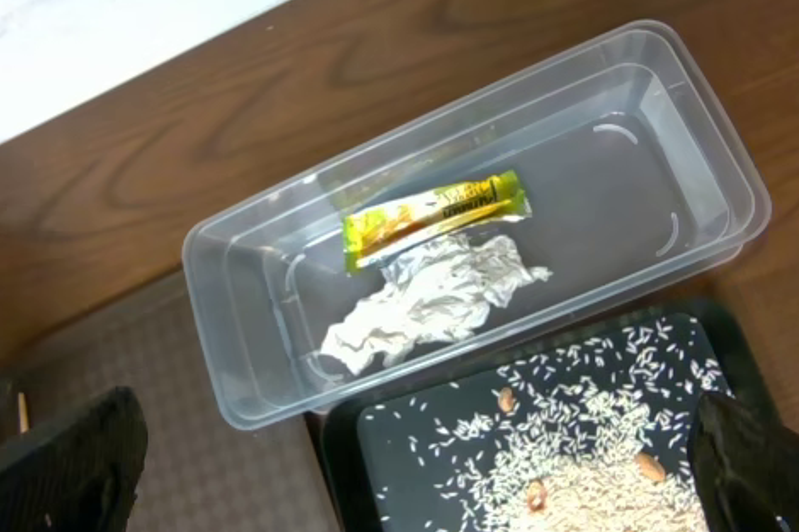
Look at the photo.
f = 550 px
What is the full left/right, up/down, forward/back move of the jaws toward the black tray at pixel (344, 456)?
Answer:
Left 4.9 cm, down 24.0 cm and forward 22.5 cm
